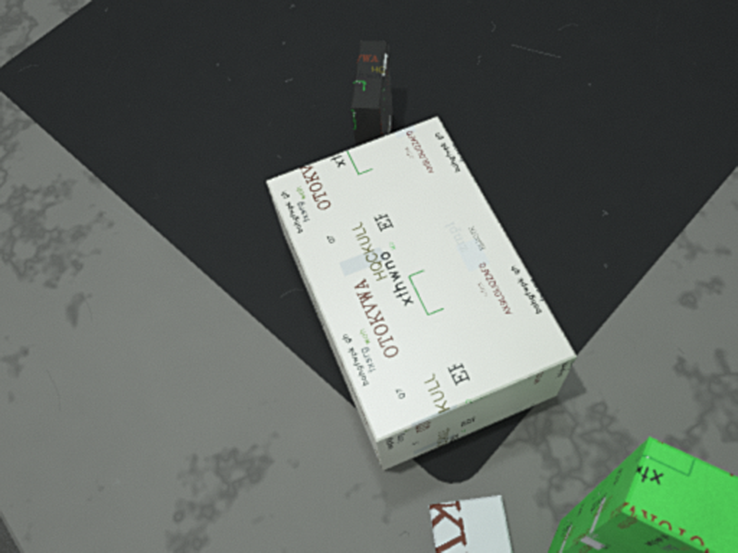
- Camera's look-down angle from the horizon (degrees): 63
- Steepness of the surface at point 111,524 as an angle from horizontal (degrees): 0
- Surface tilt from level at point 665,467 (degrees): 0
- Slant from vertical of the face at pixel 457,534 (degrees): 90
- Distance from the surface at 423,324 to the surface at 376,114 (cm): 10.1
